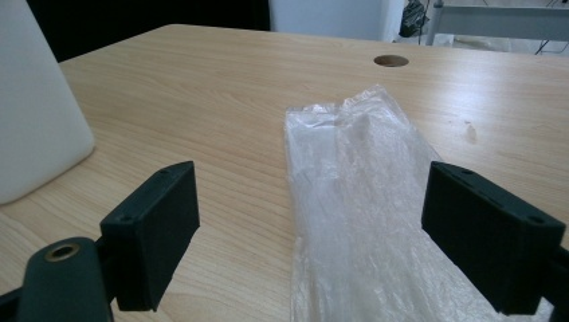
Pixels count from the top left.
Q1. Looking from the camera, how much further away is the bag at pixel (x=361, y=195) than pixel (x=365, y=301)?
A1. approximately 6 cm

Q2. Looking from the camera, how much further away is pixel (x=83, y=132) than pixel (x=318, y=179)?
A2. approximately 4 cm

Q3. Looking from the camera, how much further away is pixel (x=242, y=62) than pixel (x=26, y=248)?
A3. approximately 26 cm

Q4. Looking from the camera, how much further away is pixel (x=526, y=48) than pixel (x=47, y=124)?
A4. approximately 167 cm

